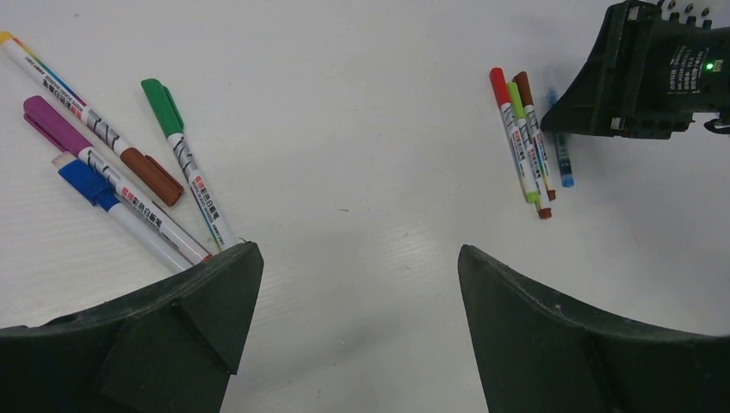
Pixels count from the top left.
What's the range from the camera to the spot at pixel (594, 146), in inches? 15.7
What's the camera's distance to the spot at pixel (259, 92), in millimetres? 274
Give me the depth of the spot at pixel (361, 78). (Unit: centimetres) 31.4
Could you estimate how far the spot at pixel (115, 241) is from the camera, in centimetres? 20.9
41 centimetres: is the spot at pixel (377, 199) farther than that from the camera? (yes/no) No
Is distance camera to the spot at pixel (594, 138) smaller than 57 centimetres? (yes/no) Yes
